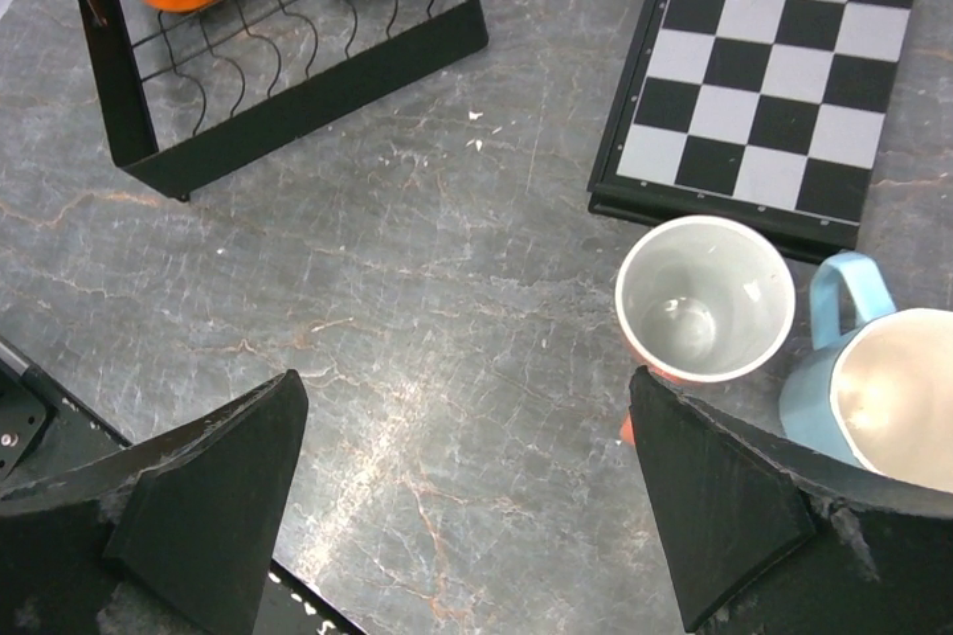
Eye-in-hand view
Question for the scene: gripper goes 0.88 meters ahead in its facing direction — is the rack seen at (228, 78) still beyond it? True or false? false
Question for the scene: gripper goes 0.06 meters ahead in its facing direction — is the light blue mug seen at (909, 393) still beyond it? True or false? true
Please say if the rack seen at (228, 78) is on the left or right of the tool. left
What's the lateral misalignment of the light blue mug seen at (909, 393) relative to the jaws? right: 0.242 meters
